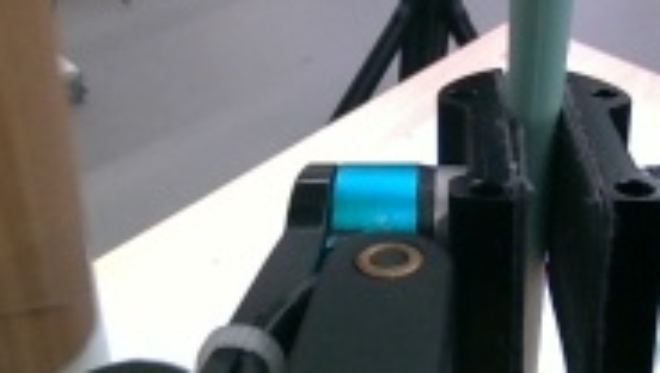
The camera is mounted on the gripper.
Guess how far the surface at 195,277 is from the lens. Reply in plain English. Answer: It's about 53 cm away.
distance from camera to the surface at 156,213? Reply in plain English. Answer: Depth: 154 cm.
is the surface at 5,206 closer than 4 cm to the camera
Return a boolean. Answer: false
